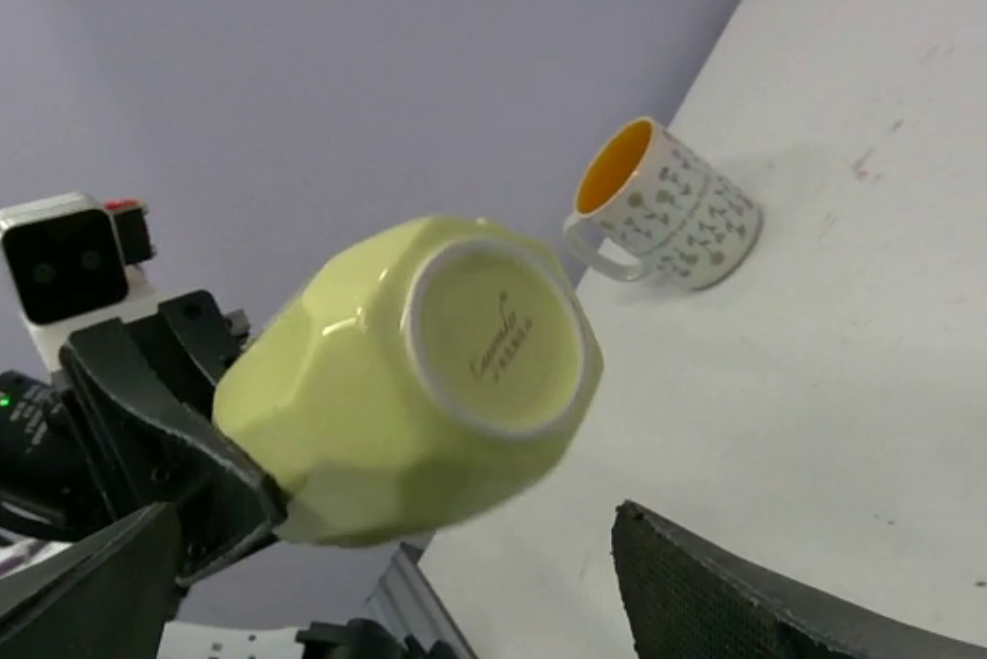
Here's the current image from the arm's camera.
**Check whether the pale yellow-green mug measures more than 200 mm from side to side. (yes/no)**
no

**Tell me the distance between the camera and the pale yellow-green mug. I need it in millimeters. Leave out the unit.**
148

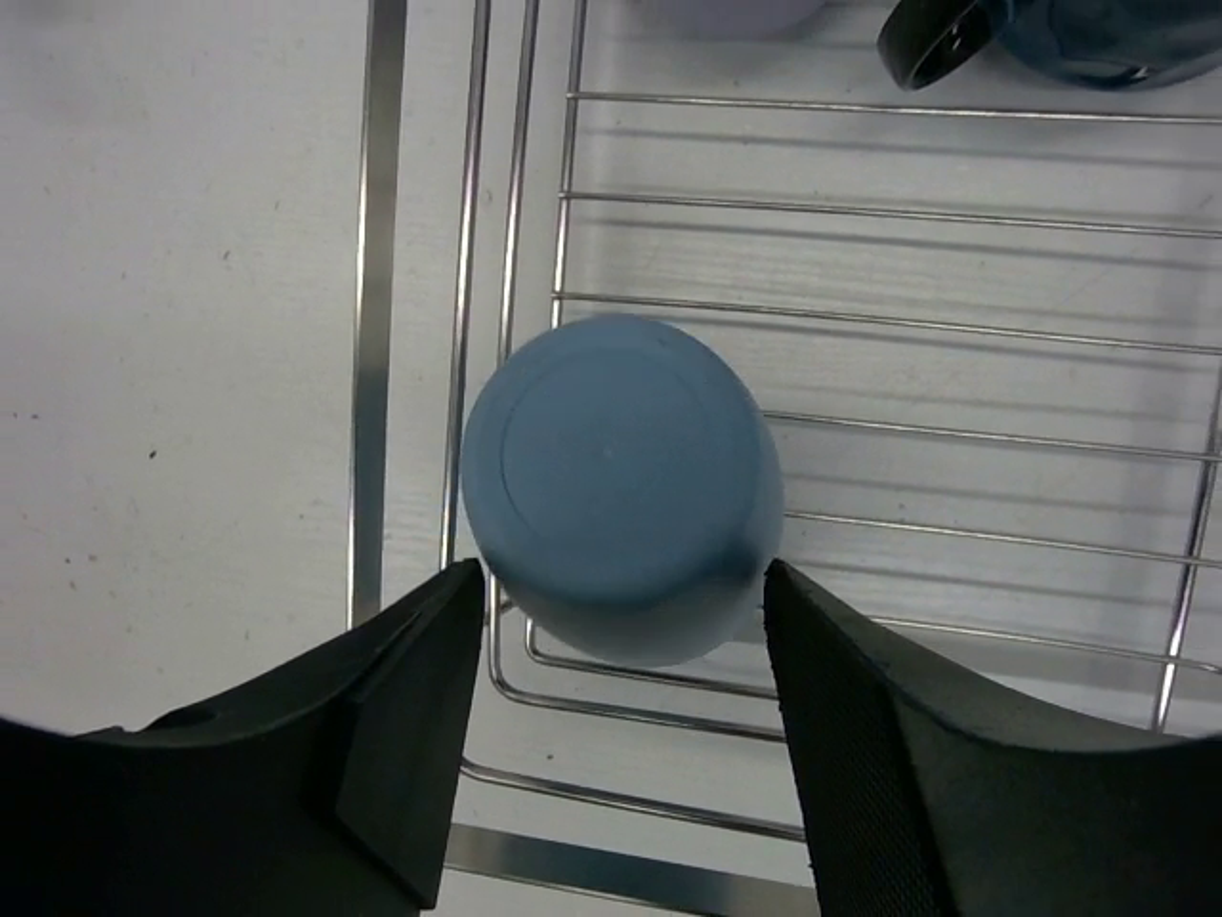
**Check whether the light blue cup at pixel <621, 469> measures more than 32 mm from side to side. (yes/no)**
yes

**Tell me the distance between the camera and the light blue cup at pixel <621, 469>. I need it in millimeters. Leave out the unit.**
133

